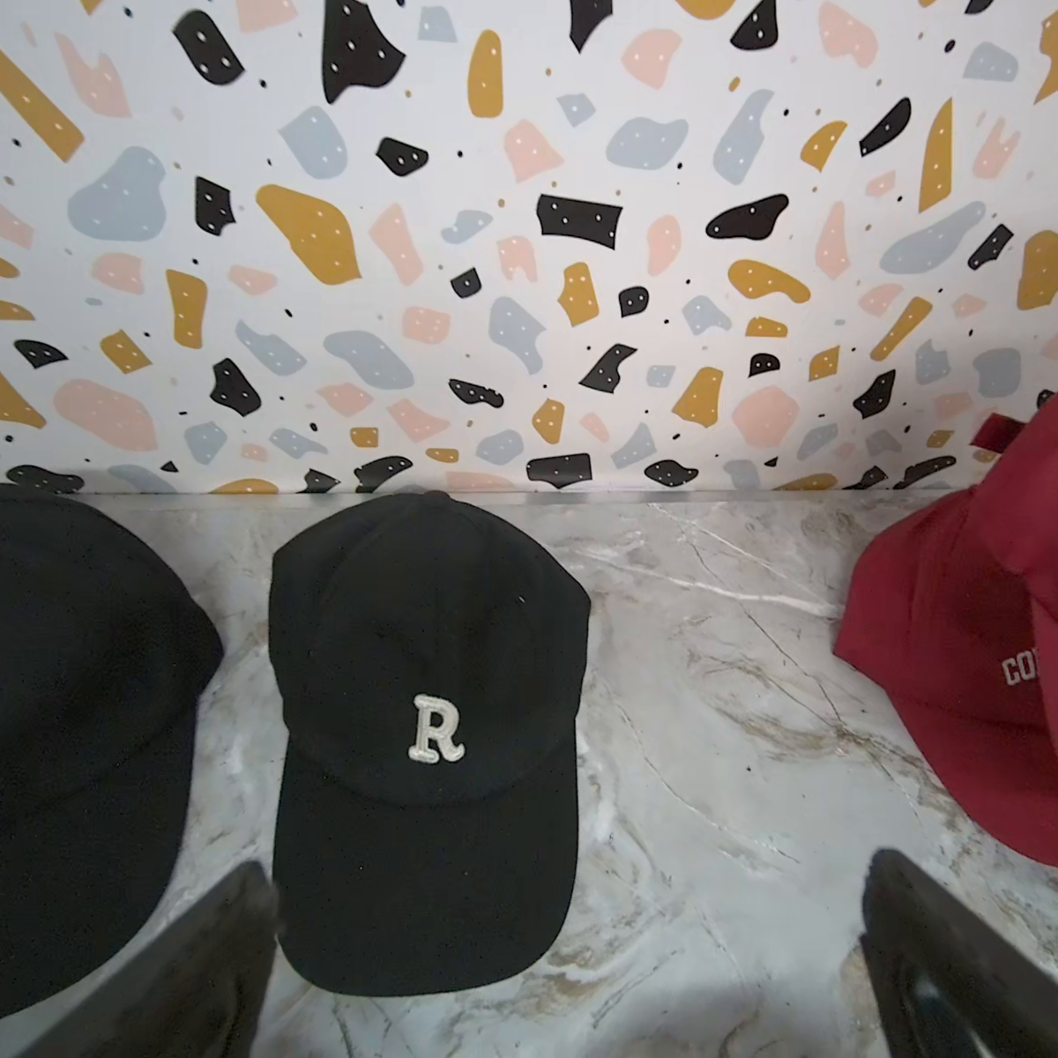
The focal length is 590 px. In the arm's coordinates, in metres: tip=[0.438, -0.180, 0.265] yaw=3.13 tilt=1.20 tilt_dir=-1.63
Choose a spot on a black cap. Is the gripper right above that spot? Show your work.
Black cap: pixel (426, 697)
Spot straight below the gripper: (506, 1032)
Error right in the image: about -0.051 m
Error up in the image: about 0.120 m
Image right, in the arm's axes = (cos(yaw), sin(yaw)) = (cos(3.13), sin(3.13)) = (-1.000, 0.012)
Image up, in the arm's axes = (-sin(yaw), cos(yaw)) = (-0.012, -1.000)
Move = error right * image right + error up * image up = -0.051 * (-1.000, 0.012) + 0.120 * (-0.012, -1.000) = (0.050, -0.121) m
Target = tip + move = (0.438, -0.180) + (0.050, -0.121) = (0.488, -0.301) m
Distance to move = sqrt(0.050^2 + (-0.121)^2) = 0.131 m
Lined up (within 0.02 m)? 0.131 >= 0.02, so no
